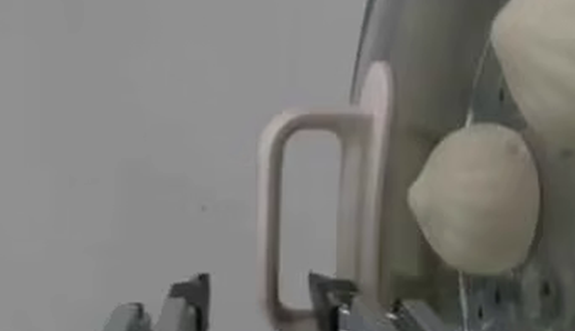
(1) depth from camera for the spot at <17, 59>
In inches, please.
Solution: about 19.6 inches
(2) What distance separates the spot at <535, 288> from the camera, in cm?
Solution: about 28.3 centimeters
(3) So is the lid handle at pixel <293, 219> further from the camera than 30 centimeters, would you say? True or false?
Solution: true
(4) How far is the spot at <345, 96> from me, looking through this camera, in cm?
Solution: about 53.6 centimeters
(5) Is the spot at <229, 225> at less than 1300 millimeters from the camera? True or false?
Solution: true
